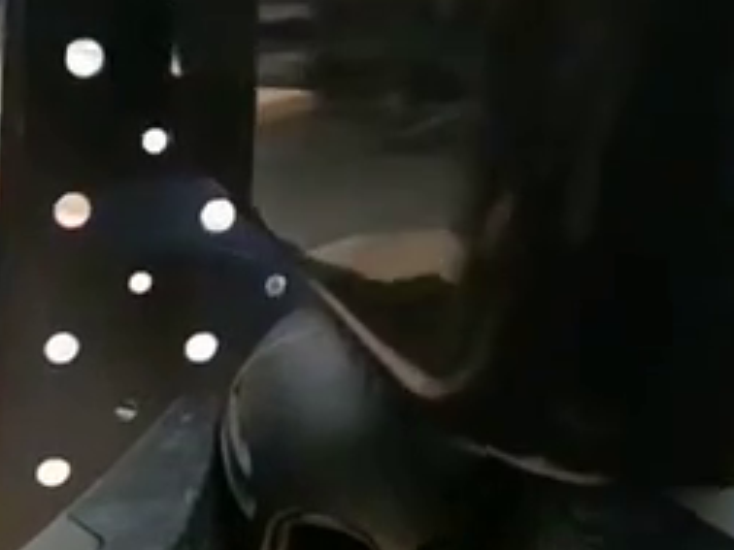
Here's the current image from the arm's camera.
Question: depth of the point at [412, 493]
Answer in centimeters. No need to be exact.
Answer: Looking through the camera, the point at [412, 493] is about 8 centimeters away.

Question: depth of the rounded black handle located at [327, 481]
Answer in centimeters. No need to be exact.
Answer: Looking through the camera, the rounded black handle located at [327, 481] is about 8 centimeters away.

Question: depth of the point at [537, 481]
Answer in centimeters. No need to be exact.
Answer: Looking through the camera, the point at [537, 481] is about 8 centimeters away.

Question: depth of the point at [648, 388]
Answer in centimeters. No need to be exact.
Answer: Looking through the camera, the point at [648, 388] is about 7 centimeters away.

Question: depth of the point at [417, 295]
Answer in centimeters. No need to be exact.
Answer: Looking through the camera, the point at [417, 295] is about 8 centimeters away.

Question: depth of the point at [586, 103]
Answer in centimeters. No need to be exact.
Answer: Looking through the camera, the point at [586, 103] is about 6 centimeters away.

